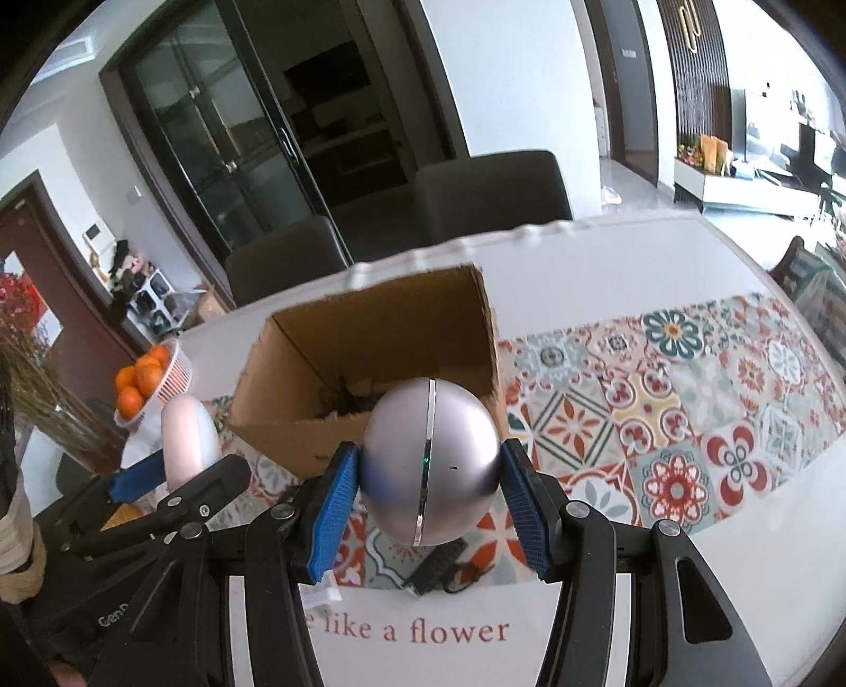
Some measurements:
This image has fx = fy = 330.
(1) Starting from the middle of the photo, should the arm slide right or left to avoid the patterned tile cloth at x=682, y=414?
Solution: left
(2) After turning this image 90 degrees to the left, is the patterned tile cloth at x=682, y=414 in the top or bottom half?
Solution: top
